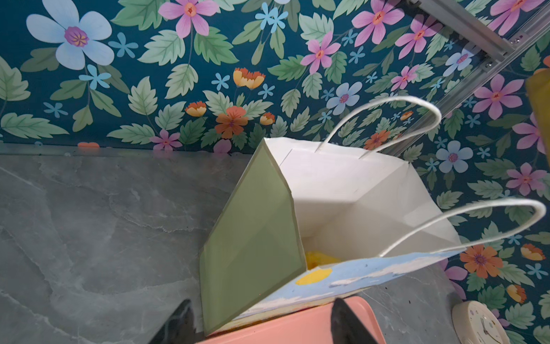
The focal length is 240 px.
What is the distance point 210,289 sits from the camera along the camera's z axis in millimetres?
314

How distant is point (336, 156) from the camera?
0.264 metres

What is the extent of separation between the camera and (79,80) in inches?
13.22

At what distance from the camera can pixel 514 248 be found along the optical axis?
1.983ft

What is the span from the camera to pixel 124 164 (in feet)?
1.359

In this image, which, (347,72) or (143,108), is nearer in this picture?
(143,108)

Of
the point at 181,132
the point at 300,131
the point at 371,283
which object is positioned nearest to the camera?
the point at 371,283

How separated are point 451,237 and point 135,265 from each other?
1.337ft

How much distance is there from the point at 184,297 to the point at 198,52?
13.82 inches

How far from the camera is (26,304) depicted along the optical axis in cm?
26.3

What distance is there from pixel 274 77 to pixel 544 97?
0.351 meters

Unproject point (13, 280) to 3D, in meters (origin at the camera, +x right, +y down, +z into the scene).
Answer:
(-0.318, 0.124, 0.269)

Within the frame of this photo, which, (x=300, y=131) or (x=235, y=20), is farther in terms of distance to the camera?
(x=300, y=131)

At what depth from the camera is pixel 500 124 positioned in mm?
624

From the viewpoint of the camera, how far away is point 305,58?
1.460 ft

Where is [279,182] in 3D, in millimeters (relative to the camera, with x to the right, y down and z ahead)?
(3, 8, 187)

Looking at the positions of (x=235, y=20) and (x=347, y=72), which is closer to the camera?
(x=235, y=20)

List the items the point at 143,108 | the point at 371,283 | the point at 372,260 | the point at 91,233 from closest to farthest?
the point at 372,260 → the point at 371,283 → the point at 91,233 → the point at 143,108

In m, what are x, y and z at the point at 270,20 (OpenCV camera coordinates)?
(-0.009, -0.219, 0.370)

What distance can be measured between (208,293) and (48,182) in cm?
29.2

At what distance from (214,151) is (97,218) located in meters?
0.261

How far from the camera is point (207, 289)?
12.83 inches

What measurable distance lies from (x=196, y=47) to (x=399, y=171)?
33.7 cm
